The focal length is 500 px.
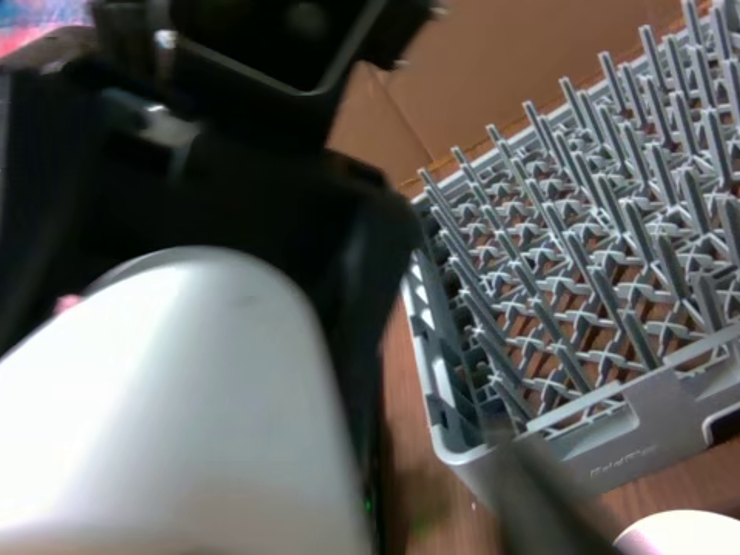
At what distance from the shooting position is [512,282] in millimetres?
541

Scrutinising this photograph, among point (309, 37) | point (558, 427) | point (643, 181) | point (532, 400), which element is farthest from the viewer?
point (643, 181)

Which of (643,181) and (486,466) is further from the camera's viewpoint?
(643,181)

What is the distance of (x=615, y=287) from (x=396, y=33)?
0.406 meters

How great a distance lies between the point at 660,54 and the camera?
1.813 ft

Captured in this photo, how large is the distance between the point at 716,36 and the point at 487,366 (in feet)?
1.458

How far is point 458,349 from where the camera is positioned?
1.657 feet

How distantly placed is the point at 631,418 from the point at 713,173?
0.295m

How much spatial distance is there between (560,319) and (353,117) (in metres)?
0.473

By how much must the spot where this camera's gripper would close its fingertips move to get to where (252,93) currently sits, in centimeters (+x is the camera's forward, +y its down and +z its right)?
(3.1, -8.0, -3.4)

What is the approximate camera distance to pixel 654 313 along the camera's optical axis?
0.429 meters

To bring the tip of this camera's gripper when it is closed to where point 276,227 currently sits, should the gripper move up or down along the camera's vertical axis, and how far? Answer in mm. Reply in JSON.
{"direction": "up", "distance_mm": 48}

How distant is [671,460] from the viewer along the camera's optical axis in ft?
1.128

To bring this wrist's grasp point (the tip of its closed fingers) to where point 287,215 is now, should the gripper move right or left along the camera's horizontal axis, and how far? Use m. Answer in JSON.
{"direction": "left", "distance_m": 0.026}

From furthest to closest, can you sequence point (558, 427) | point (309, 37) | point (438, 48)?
point (438, 48) → point (558, 427) → point (309, 37)

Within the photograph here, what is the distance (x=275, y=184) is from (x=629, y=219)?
0.446 m

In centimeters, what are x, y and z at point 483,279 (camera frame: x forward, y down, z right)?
(56.5, 0.2, 13.0)

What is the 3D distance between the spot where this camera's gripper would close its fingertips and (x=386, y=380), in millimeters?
498

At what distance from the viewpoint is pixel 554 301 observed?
0.490 m

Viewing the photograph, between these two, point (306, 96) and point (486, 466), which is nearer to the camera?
point (306, 96)

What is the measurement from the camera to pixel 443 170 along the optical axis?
0.816m

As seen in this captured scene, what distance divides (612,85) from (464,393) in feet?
1.348

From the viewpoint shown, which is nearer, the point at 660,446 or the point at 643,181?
the point at 660,446

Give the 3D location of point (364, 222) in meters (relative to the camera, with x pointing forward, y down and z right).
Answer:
(0.138, -0.015, -0.001)

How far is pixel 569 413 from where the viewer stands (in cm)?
31.2

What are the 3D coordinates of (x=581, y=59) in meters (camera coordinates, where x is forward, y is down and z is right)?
(0.717, -0.322, 0.313)

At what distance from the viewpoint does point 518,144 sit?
66.6 centimetres
